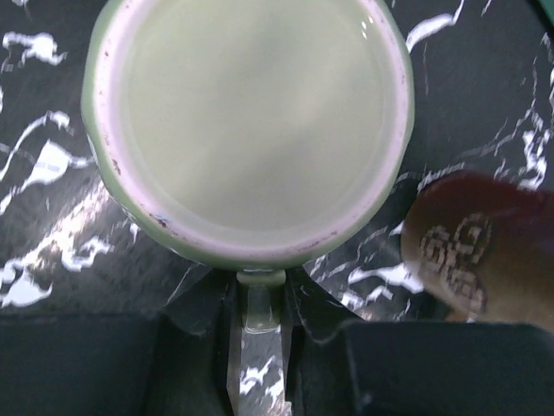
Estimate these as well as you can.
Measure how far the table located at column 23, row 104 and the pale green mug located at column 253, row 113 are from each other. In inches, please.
4.9 inches

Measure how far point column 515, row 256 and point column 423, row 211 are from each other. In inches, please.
2.2 inches

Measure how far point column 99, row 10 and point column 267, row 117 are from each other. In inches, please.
4.5 inches

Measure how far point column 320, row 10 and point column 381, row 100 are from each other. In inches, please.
1.0 inches

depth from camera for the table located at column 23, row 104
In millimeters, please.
154 millimeters

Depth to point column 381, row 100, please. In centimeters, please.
9.0 centimeters

